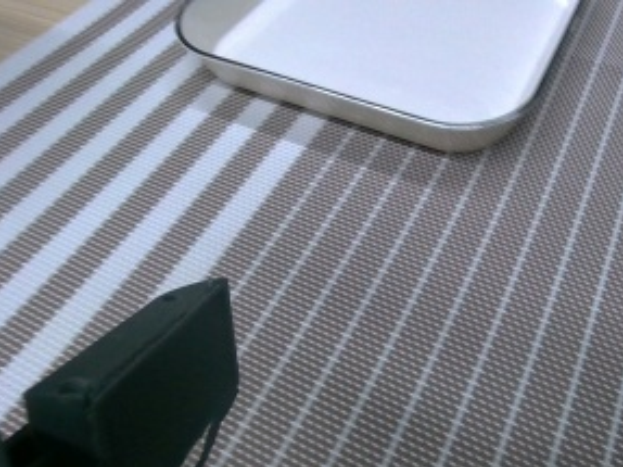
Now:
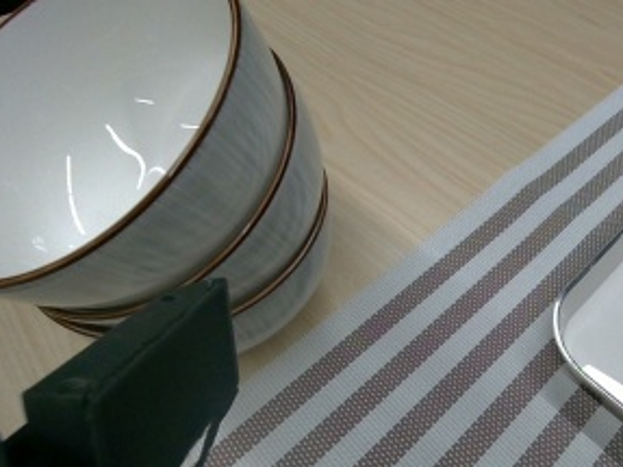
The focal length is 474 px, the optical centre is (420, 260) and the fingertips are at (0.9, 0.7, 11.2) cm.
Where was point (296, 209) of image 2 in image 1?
out of view
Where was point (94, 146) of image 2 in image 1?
out of view
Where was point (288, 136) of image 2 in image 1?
out of view
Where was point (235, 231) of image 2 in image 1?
out of view
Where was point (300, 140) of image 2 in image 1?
out of view
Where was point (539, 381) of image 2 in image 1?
[189, 97]
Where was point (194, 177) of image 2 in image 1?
out of view
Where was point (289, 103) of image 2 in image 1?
out of view
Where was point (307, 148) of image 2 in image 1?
out of view
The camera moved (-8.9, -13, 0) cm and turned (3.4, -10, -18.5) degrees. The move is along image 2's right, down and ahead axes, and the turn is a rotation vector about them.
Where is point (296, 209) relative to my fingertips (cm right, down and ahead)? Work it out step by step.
Same point in image 1: out of view, so can't triangulate
Estimated depth: about 15.8 cm
Right of the camera = (x - centre x) * depth / focal length = (296 - 420) * 15.8 / 474 = -4.1 cm
Down from the camera = (y - centre y) * depth / focal length = (209 - 260) * 15.8 / 474 = -1.7 cm
From the fingertips = (right, down, depth) - fingertips = (-4.1, -1.7, 15.8) - (0.9, 0.7, 11.2) = (-5.0, -2.4, 4.6) cm
Between the fingers? no
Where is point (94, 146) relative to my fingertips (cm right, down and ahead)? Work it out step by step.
Same point in image 1: out of view, so can't triangulate
Estimated depth: about 17.7 cm
Right of the camera = (x - centre x) * depth / focal length = (94 - 420) * 17.7 / 474 = -12.2 cm
Down from the camera = (y - centre y) * depth / focal length = (146 - 260) * 17.7 / 474 = -4.3 cm
From the fingertips = (right, down, depth) - fingertips = (-12.2, -4.3, 17.7) - (0.9, 0.7, 11.2) = (-13.1, -5.0, 6.5) cm
Between the fingers? no
